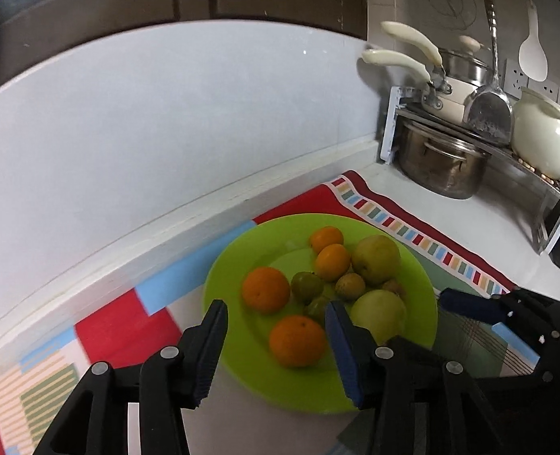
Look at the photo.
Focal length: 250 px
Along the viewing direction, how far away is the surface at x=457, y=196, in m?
0.377
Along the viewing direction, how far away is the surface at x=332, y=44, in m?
0.271
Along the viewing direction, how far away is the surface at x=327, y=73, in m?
0.295
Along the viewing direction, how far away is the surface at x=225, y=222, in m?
0.279
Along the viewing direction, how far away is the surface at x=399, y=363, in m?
0.065
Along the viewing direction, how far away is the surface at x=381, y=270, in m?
0.209
